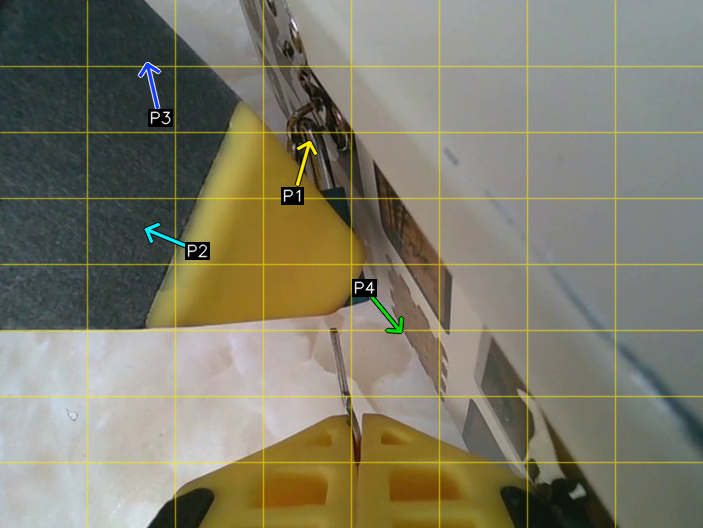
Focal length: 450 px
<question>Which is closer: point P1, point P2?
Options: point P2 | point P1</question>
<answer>point P2</answer>
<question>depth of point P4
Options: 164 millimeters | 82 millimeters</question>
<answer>164 millimeters</answer>
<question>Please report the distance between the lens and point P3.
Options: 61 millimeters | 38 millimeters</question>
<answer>61 millimeters</answer>
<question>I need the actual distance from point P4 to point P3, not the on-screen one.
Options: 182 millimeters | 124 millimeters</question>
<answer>124 millimeters</answer>
